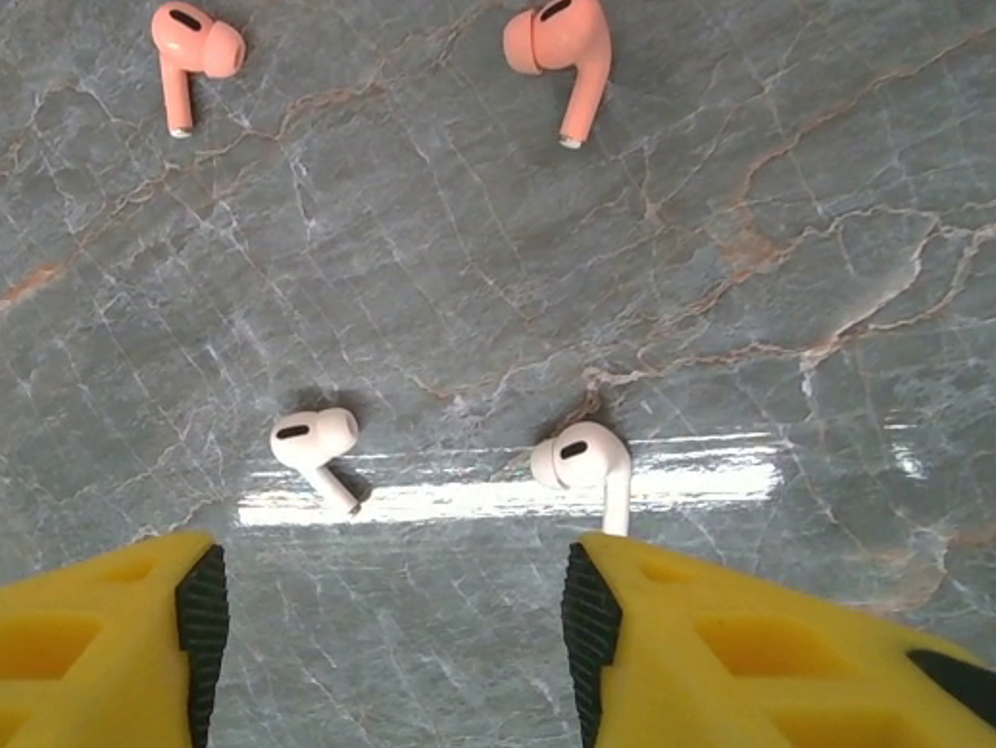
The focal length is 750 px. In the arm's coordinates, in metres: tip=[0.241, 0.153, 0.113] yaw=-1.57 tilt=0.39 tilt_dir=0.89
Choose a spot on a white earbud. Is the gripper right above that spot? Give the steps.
White earbud: pixel (583, 454)
Where the gripper would land: (517, 346)
Offset right in the image ~ 0.018 m
Offset up in the image ~ -0.021 m
Image right, in the arm's axes = (cos(yaw), sin(yaw)) = (cos(-1.57), sin(-1.57)) = (0.001, -1.000)
Image up, in the arm's axes = (-sin(yaw), cos(yaw)) = (1.000, 0.001)
Move = offset right * image right + offset up * image up = 0.018 * (0.001, -1.000) + (-0.021) * (1.000, 0.001) = (-0.021, -0.018) m
New position = tip + move = (0.241, 0.153) + (-0.021, -0.018) = (0.220, 0.135) m
Length of the move = sqrt((-0.021)**2 + (-0.018)**2) = 0.028 m
Lined up (within 0.02 m)? 0.028 >= 0.02, so no
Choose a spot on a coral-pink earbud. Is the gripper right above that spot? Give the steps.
Coral-pink earbud: pixel (195, 41)
Where the gripper would land: (517, 346)
Offset right in the image ~ -0.077 m
Offset up in the image ~ 0.073 m
Image right, in the arm's axes = (cos(yaw), sin(yaw)) = (cos(-1.57), sin(-1.57)) = (0.001, -1.000)
Image up, in the arm's axes = (-sin(yaw), cos(yaw)) = (1.000, 0.001)
Move = offset right * image right + offset up * image up = -0.077 * (0.001, -1.000) + 0.073 * (1.000, 0.001) = (0.073, 0.077) m
New position = tip + move = (0.241, 0.153) + (0.073, 0.077) = (0.314, 0.230) m
Length of the move = sqrt(0.073**2 + 0.077**2) = 0.106 m
Lined up (within 0.02 m)? 0.106 >= 0.02, so no
